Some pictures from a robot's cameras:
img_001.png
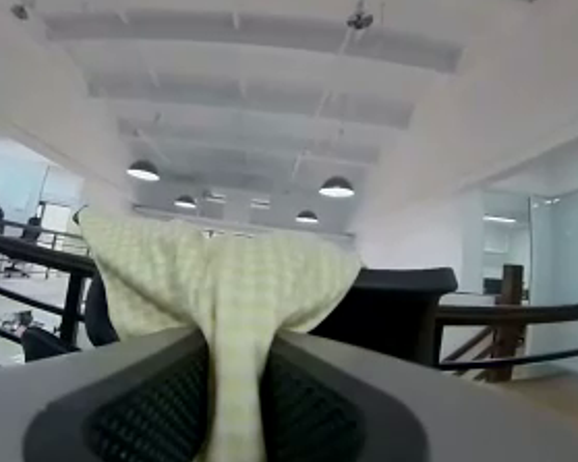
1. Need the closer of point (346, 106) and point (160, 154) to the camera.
Point (346, 106).
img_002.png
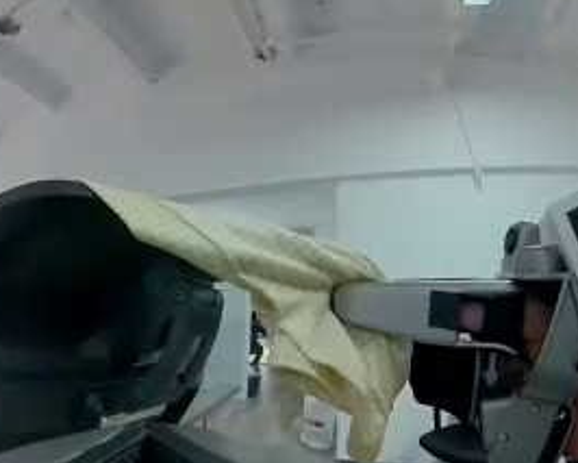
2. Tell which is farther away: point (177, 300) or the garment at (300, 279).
Point (177, 300).
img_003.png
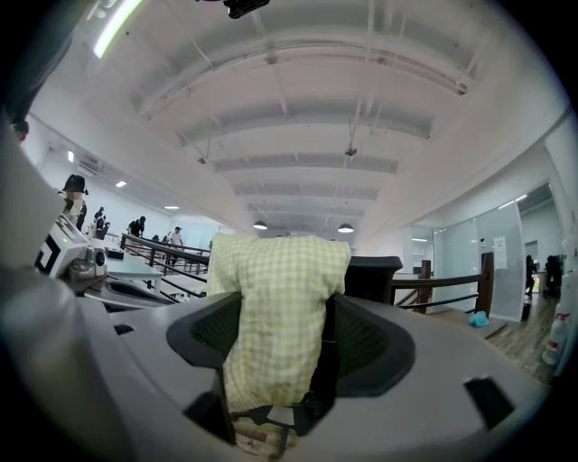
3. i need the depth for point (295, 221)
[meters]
Approximately 6.45 m.
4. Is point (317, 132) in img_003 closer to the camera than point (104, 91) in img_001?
Yes.
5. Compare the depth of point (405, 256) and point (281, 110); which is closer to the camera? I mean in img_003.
Point (281, 110).
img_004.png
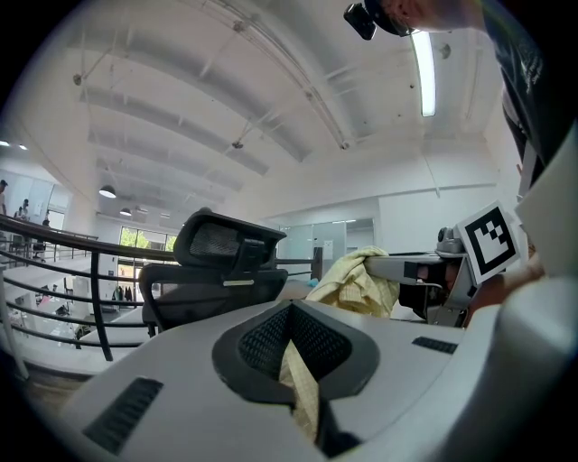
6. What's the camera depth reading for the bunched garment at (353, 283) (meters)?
Approximately 0.16 m.
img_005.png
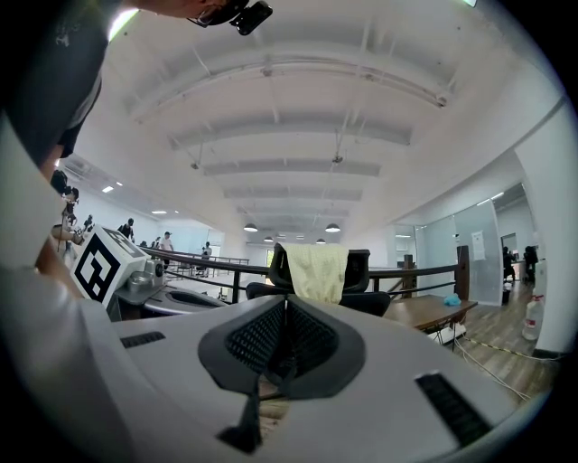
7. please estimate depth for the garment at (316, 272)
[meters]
Approximately 0.29 m.
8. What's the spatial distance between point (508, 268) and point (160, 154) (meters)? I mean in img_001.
Approximately 6.01 m.
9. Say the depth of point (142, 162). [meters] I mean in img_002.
Approximately 3.05 m.
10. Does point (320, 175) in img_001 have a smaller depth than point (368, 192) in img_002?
No.
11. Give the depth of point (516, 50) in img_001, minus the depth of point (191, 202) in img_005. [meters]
-1.64 m.
